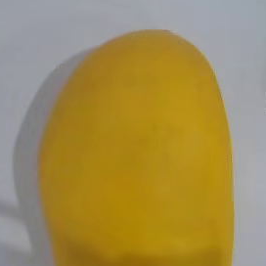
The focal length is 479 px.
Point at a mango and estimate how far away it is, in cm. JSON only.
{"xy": [136, 200], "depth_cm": 14.2}
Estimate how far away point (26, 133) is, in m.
0.19
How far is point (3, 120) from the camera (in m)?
0.19
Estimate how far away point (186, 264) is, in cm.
14.5
